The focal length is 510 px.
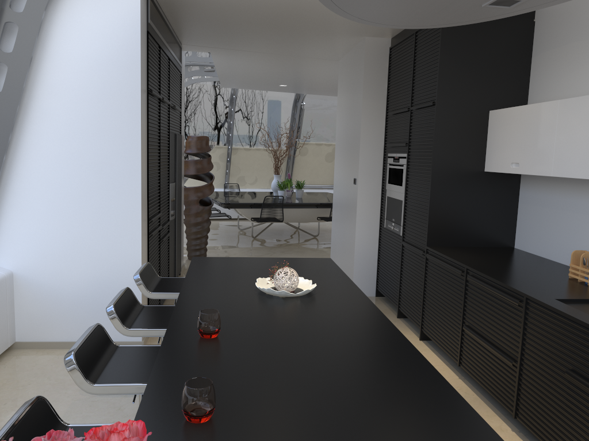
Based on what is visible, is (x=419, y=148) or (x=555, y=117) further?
(x=419, y=148)

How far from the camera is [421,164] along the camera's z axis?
4599mm

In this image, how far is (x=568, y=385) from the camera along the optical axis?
259cm

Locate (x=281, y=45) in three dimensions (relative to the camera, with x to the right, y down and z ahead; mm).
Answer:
(-156, -2105, 6131)

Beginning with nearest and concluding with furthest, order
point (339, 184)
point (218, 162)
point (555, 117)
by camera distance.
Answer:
1. point (555, 117)
2. point (339, 184)
3. point (218, 162)

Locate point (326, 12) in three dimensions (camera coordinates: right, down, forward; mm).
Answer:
(295, -1895, 4635)

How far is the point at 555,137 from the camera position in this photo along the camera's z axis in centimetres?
345

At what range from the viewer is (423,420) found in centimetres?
148

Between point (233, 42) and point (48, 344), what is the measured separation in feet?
12.8

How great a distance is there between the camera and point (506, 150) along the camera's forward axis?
4058 mm

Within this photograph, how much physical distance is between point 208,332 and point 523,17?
383cm

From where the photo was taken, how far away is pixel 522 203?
442 cm

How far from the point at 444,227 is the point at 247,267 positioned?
1954 mm

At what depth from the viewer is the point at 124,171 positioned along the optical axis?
3960 mm

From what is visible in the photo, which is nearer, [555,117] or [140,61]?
[555,117]

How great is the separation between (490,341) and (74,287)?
3120 millimetres

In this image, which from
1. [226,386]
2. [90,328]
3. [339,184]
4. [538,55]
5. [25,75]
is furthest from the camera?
[339,184]

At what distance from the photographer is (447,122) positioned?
431cm

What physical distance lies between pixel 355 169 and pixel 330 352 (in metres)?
4.08

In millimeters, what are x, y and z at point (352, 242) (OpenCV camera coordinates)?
(675, 259, 5956)

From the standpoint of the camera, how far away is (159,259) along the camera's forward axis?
194 inches

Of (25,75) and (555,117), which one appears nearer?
(555,117)

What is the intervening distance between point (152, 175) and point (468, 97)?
2.78 metres
